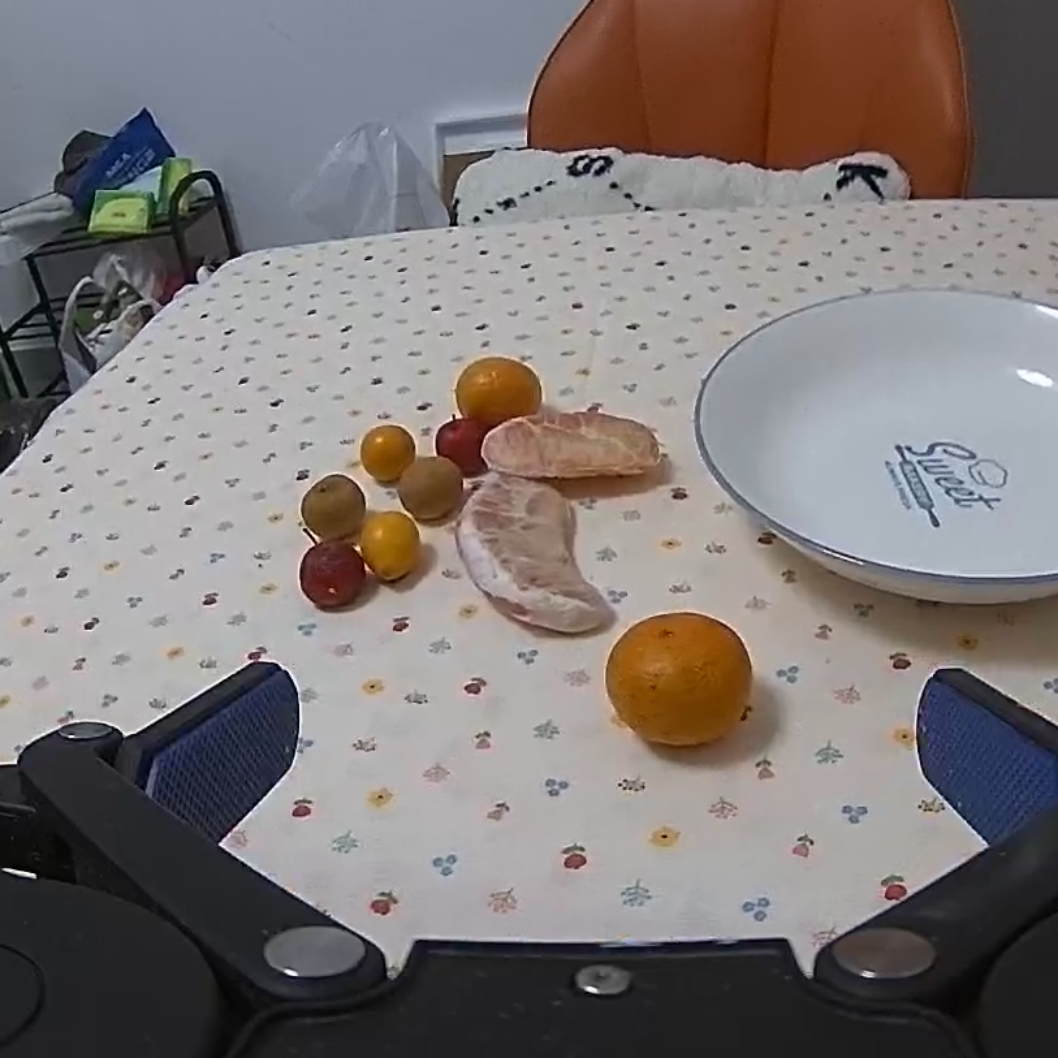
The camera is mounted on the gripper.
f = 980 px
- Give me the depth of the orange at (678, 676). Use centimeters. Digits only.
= 27.0
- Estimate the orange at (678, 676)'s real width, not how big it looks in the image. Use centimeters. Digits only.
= 4.2
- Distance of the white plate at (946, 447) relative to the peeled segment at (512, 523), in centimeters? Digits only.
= 18.2
